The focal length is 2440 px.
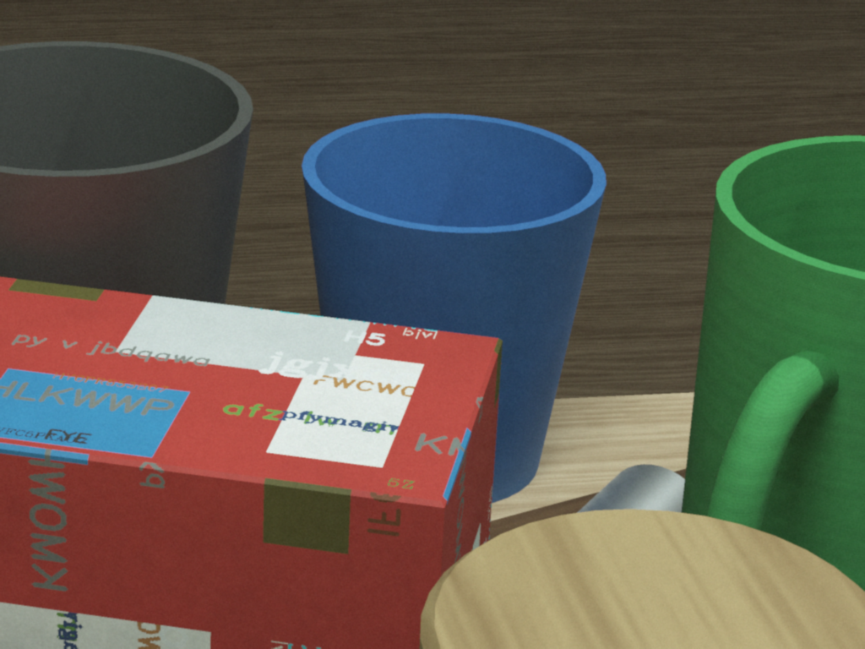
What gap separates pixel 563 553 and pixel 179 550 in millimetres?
90

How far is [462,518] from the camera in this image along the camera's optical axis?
45.3 cm

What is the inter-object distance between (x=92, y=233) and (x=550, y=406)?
0.438 ft

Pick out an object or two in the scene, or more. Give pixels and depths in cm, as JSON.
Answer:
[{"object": "cup", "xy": [461, 264], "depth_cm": 54.0}]

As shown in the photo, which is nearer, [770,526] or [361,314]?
[770,526]

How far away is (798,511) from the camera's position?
46.1 centimetres

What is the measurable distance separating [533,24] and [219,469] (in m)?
2.801

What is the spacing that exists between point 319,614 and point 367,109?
2477 millimetres

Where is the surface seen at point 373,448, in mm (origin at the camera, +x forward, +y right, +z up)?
(440, -11, -22)

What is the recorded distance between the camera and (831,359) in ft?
1.460

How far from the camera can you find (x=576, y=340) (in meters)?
2.374

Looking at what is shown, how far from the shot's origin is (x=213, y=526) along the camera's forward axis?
43.5 centimetres

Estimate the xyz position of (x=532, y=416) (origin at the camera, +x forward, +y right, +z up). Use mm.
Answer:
(575, 24, -22)

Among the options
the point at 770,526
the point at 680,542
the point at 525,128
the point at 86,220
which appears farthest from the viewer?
the point at 525,128

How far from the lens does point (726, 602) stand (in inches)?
14.43

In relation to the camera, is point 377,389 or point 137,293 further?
point 137,293

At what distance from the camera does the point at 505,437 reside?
1.876ft

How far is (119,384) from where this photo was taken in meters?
0.458
